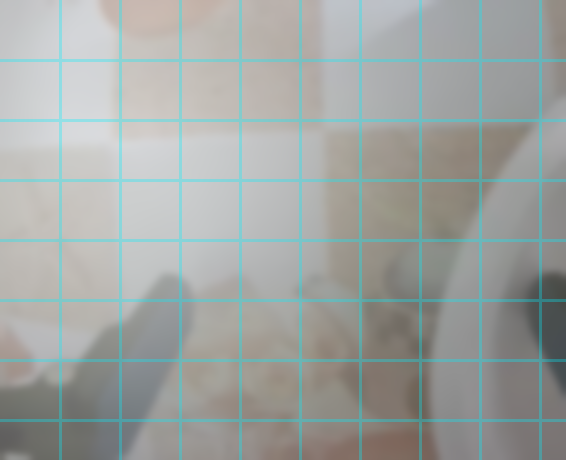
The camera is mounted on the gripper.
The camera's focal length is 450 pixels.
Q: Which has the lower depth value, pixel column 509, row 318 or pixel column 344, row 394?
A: Pixel column 509, row 318
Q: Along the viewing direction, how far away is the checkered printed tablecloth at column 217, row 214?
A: 12.7 centimetres
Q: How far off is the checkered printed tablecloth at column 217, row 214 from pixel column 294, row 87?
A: 4.2 centimetres
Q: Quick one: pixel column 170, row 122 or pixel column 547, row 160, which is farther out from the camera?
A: Pixel column 170, row 122
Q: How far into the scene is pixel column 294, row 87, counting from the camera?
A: 11.8 centimetres
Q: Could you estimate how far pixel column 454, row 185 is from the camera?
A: 11.2 centimetres
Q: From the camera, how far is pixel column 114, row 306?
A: 13.9 centimetres
